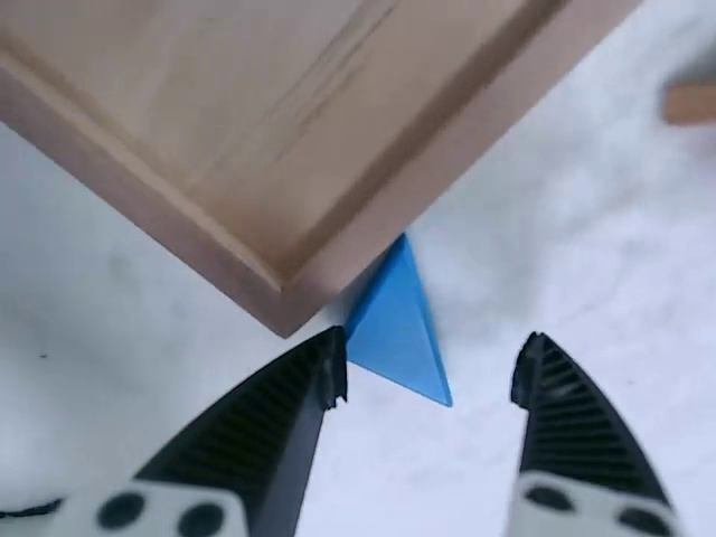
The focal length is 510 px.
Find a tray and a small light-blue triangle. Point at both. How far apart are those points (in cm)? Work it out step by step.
Tray: at (281, 147), depth ≈ 11.4 cm
Small light-blue triangle: at (397, 327), depth ≈ 12.5 cm
Offset across the image ≈ 5.0 cm
Depth offset = 12.5 − 11.4 = 1.1 cm
Total distance = √(offset across the image² + depth offset²) = √(5.0² + 1.1²) = 5.1 cm
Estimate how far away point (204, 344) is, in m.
0.138
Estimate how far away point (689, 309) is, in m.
0.134
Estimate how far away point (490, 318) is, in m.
0.134
